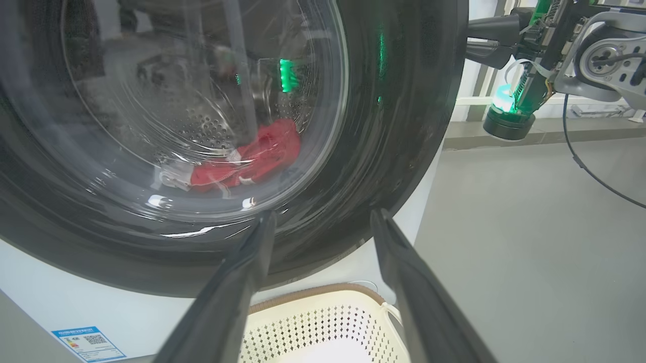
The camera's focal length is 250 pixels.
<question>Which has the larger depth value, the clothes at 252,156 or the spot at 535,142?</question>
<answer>the spot at 535,142</answer>
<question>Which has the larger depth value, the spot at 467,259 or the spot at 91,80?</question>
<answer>the spot at 467,259</answer>
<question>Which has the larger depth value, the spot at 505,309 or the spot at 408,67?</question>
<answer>the spot at 505,309</answer>
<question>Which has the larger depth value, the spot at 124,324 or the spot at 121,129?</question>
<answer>the spot at 124,324</answer>
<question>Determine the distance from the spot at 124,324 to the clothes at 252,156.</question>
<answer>roughly 13.0 inches</answer>
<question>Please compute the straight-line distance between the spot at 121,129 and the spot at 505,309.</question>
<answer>roughly 31.3 inches</answer>
